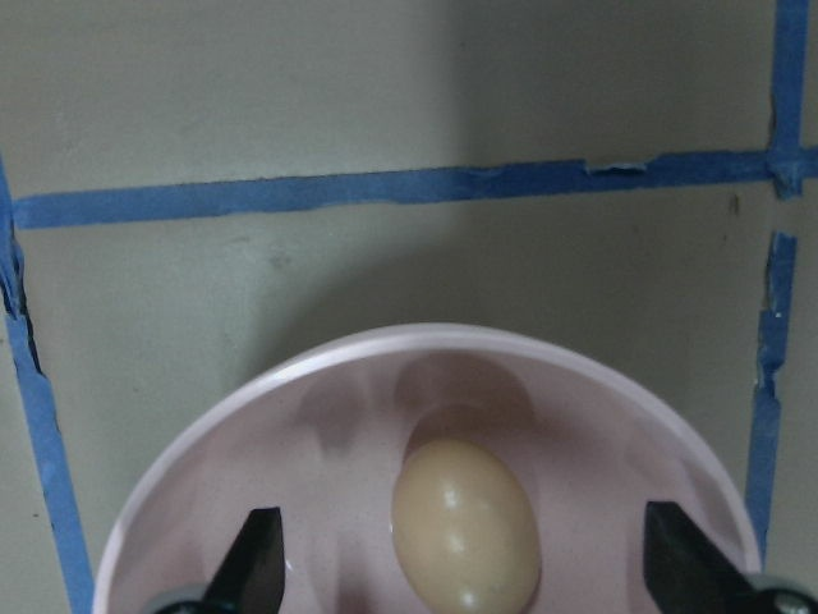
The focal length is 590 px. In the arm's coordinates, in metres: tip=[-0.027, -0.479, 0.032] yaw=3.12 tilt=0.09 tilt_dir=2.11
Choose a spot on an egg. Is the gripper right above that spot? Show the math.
Egg: pixel (463, 526)
Where the gripper would land: (455, 508)
Error right in the image: about 0.002 m
Error up in the image: about -0.005 m
Image right, in the arm's axes = (cos(yaw), sin(yaw)) = (cos(3.12), sin(3.12)) = (-1.000, 0.022)
Image up, in the arm's axes = (-sin(yaw), cos(yaw)) = (-0.022, -1.000)
Move = error right * image right + error up * image up = 0.002 * (-1.000, 0.022) + (-0.005) * (-0.022, -1.000) = (-0.002, 0.005) m
Target = tip + move = (-0.027, -0.479) + (-0.002, 0.005) = (-0.029, -0.474) m
Length of the move = sqrt((-0.002)^2 + 0.005^2) = 0.005 m
Lined up (within 0.02 m)? 0.005 < 0.02, so yes
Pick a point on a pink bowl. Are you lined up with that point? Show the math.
Pink bowl: pixel (320, 436)
Where the gripper would land: (455, 508)
Error right in the image: about -0.039 m
Error up in the image: about 0.014 m
Image right, in the arm's axes = (cos(yaw), sin(yaw)) = (cos(3.12), sin(3.12)) = (-1.000, 0.022)
Image up, in the arm's axes = (-sin(yaw), cos(yaw)) = (-0.022, -1.000)
Move = error right * image right + error up * image up = -0.039 * (-1.000, 0.022) + 0.014 * (-0.022, -1.000) = (0.039, -0.015) m
Target = tip + move = (-0.027, -0.479) + (0.039, -0.015) = (0.012, -0.494) m
Length of the move = sqrt(0.039^2 + (-0.015)^2) = 0.042 m
Lined up (within 0.02 m)? 0.042 >= 0.02, so no
